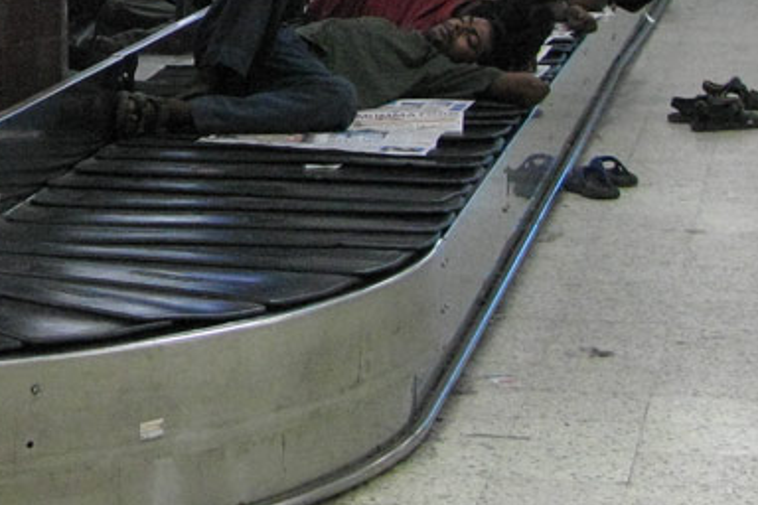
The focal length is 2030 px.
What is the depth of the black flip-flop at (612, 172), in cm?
632.2
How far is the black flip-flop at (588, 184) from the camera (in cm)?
622.7
